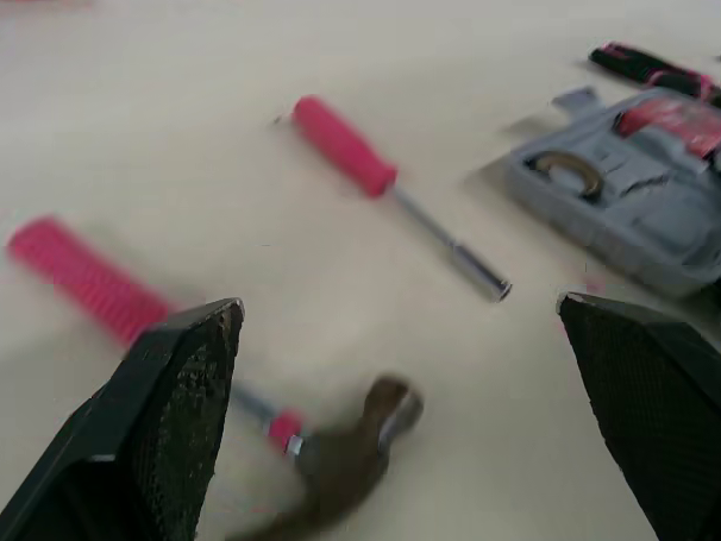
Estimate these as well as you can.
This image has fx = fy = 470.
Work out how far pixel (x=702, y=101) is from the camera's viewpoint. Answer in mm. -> ~366 millimeters
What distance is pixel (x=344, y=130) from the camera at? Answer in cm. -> ~25.4 centimeters
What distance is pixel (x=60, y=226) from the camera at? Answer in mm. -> ~177 millimeters
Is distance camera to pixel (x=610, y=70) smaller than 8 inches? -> no
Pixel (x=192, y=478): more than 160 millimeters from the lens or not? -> no
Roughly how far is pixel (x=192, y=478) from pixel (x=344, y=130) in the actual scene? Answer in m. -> ~0.213 meters
